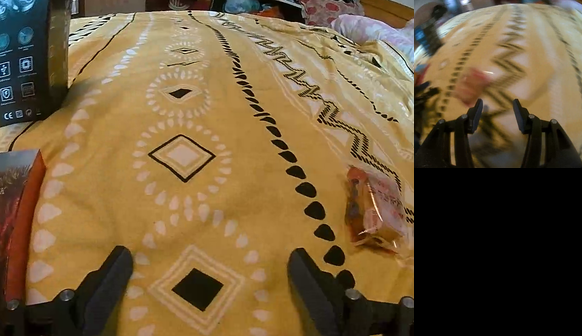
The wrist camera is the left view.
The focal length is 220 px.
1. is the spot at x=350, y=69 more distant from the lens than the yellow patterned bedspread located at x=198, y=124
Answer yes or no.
Yes.
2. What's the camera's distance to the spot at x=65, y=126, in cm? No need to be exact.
Somewhere near 16 centimetres.
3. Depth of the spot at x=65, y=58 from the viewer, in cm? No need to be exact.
Depth: 20 centimetres.
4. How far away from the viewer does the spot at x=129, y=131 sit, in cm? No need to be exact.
Approximately 17 centimetres.
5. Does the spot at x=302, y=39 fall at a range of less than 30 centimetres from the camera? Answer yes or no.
No.
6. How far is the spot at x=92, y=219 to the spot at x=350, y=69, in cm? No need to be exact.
Best guess: 70 centimetres.
